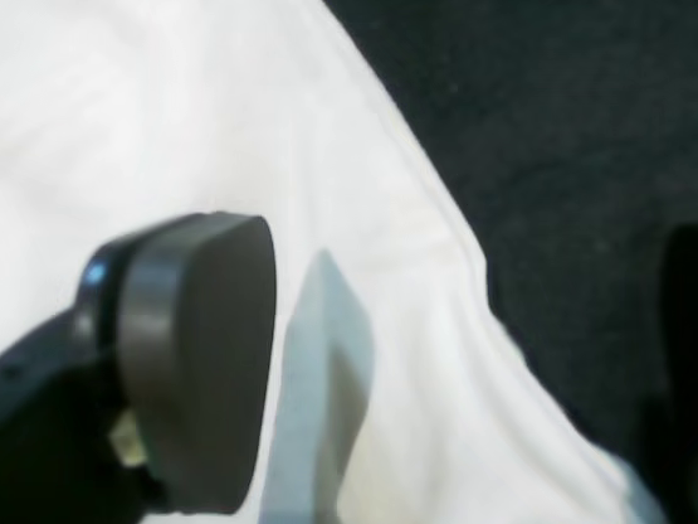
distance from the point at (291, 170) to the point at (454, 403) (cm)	6
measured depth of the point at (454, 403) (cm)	11
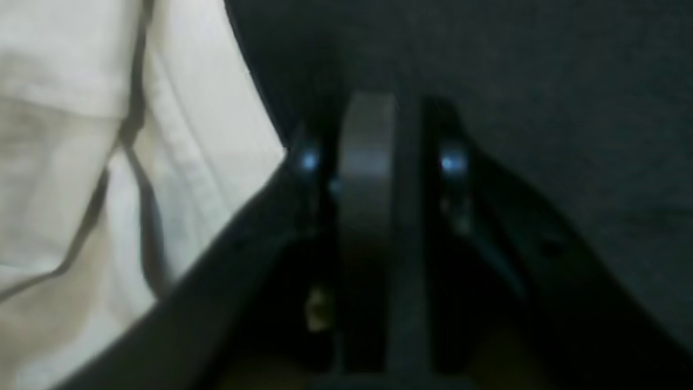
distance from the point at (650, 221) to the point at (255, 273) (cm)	13
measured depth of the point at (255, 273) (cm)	8
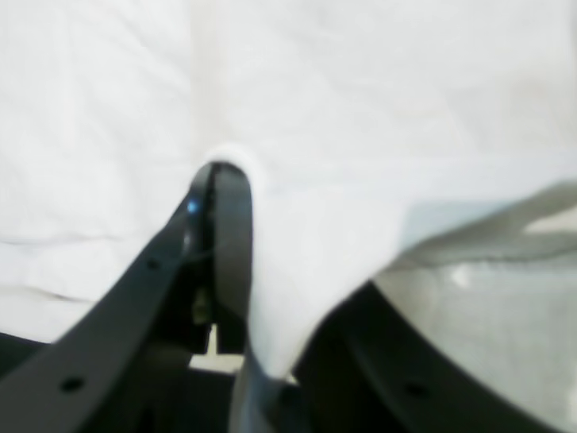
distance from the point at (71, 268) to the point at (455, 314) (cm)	20
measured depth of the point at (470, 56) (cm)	16
